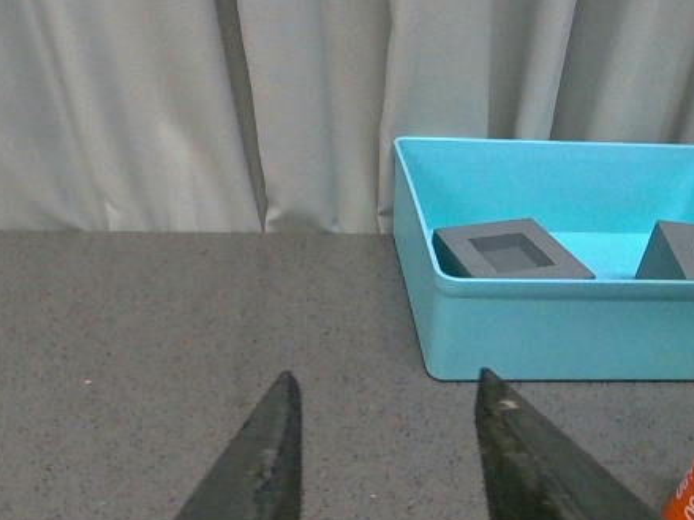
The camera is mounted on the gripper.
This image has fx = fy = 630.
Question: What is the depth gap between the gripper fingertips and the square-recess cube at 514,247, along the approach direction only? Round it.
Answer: approximately 37 centimeters

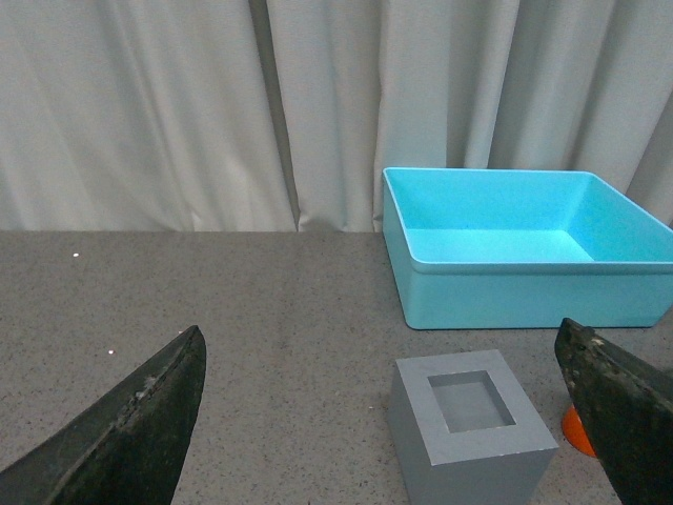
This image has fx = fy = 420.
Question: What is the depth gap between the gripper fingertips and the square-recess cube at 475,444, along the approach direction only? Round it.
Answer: approximately 10 centimeters

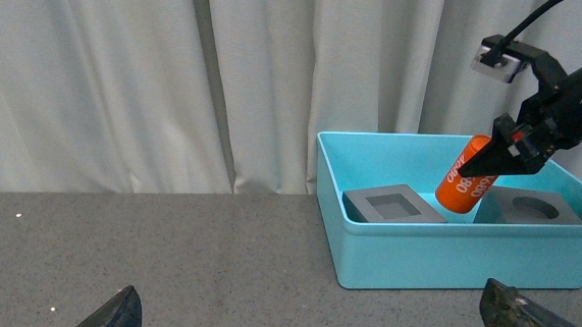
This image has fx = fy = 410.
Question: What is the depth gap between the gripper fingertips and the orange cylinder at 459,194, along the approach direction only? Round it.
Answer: approximately 36 centimeters

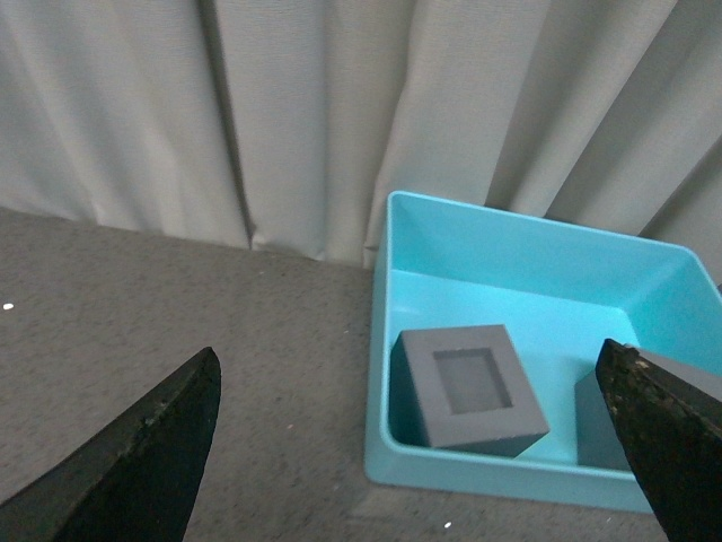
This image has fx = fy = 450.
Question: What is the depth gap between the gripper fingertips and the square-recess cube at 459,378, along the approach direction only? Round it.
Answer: approximately 17 centimeters

